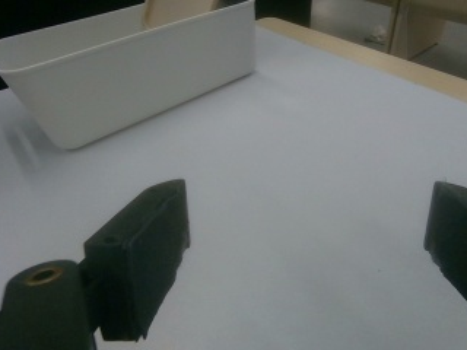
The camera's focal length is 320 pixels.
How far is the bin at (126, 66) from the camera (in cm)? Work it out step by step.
Physical size ≈ 26.0 cm
Edges: (19, 98), (255, 36)
Apparent size = √((255 − 19)² + (98 − 36)²) = 244 px
Distance = focal length × physical size ÷ apparent size = 320 × 26.0 ÷ 244 = 34.1 cm
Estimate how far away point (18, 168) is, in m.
0.311
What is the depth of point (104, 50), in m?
0.298
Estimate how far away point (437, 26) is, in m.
2.061
